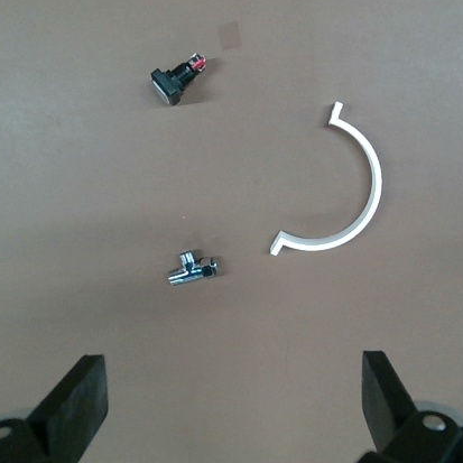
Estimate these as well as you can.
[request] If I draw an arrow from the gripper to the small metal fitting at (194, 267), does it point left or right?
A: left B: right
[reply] A
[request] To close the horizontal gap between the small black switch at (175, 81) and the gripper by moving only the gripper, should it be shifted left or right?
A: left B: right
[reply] A
